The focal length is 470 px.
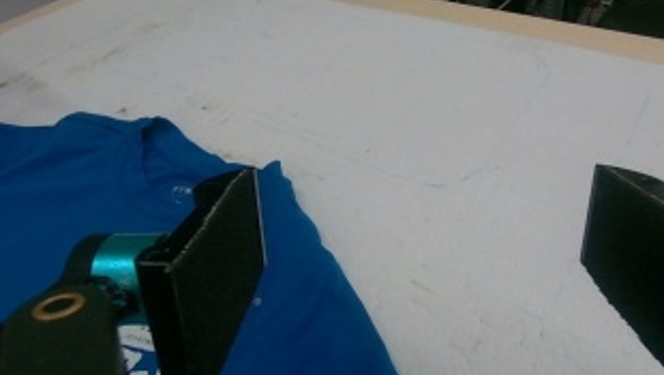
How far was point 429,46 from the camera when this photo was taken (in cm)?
40.6

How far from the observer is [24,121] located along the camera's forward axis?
429mm

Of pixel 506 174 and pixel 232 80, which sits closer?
pixel 506 174

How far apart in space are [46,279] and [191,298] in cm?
25.3

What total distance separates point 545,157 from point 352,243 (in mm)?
134

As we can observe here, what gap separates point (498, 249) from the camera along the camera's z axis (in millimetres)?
239

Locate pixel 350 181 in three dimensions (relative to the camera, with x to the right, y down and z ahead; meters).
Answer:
(0.012, -0.004, 0.298)

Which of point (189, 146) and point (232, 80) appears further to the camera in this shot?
point (232, 80)

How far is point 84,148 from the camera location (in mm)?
370

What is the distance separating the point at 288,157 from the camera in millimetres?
328

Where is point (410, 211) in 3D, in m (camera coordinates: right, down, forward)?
(0.046, 0.014, 0.271)

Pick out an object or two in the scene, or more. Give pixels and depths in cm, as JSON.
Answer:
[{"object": "shirt", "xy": [18, 223], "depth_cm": 32.0}]

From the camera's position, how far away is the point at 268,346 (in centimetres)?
21.7

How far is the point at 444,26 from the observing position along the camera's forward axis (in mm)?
428

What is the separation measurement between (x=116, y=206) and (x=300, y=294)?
15.6 centimetres

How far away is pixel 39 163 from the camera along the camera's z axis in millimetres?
361

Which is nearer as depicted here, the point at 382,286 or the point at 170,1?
the point at 382,286

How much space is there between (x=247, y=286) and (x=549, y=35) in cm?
38.6
